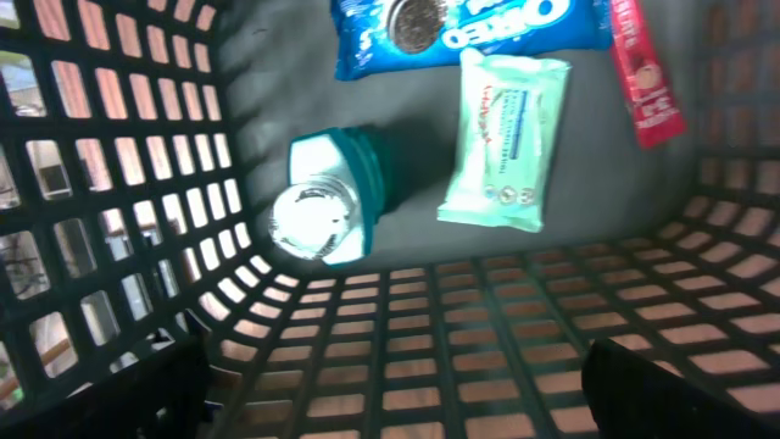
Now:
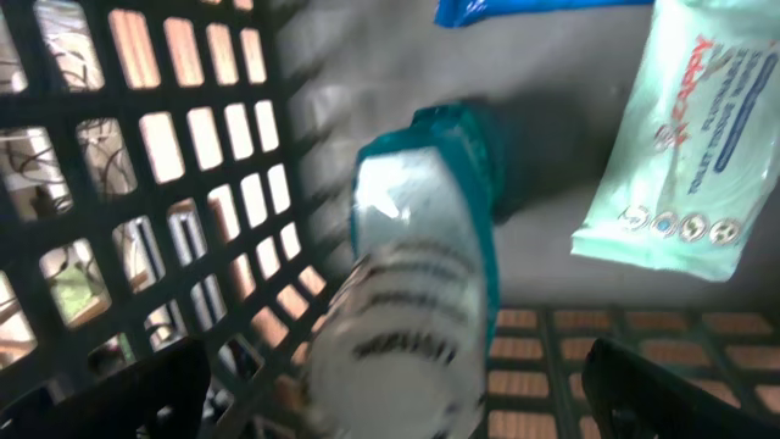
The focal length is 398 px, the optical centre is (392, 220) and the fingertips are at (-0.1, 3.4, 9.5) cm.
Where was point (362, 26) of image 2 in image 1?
[287, 81]
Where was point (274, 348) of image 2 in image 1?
[236, 303]
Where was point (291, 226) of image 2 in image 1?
[242, 225]
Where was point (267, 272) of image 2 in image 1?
[227, 254]
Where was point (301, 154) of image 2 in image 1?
[247, 171]
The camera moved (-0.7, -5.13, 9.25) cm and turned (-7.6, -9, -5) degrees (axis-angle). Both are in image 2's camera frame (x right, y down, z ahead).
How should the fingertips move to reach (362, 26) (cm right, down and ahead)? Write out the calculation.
Same point in image 1: (287, 81)
Lens distortion: small
Without the rotation = (287, 81) rotated by (7.6, 9, 5) degrees = (363, 17)
Shift in y = 17 − 26 = -9 px, too small to triangulate
Depth by eye ≈ 20.8 cm
Right of the camera ≈ -1.6 cm
Down from the camera ≈ -10.3 cm
From the fingertips = (right, down, depth) − fingertips = (-1.6, -10.3, 20.8) − (-0.1, 3.4, 9.5) = (-1.5, -13.7, 11.3) cm
Is that point where the fingertips would close? no
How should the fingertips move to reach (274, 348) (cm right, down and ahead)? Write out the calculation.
Same point in image 1: (236, 303)
Lens distortion: small
Without the rotation = (236, 303) rotated by (7.6, 9, 5) degrees = (302, 236)
Shift in y = 236 − 348 = -112 px
Pixels from centre = 236 − 220 = 16 px
Depth = (focal length × move down − pixels from centre × move ahead) ÷ shift = (398 × (-5.13) − 16 × 9.25) ÷ (-112) = (-2041.74 − 148) ÷ (-112) = -2189.74 ÷ (-112) = 19.6 cm
Right of the camera = (x − centre x) × depth ÷ focal length = (274 − 392) × 19.6 ÷ 398 = -5.8 cm
Down from the camera = (y − centre y) × depth ÷ focal length = (348 − 220) × 19.6 ÷ 398 = 6.3 cm
From the fingertips = (right, down, depth) − fingertips = (-5.8, 6.3, 19.6) − (-0.1, 3.4, 9.5) = (-5.7, 2.9, 10.1) cm
Is that point where the fingertips would close? no
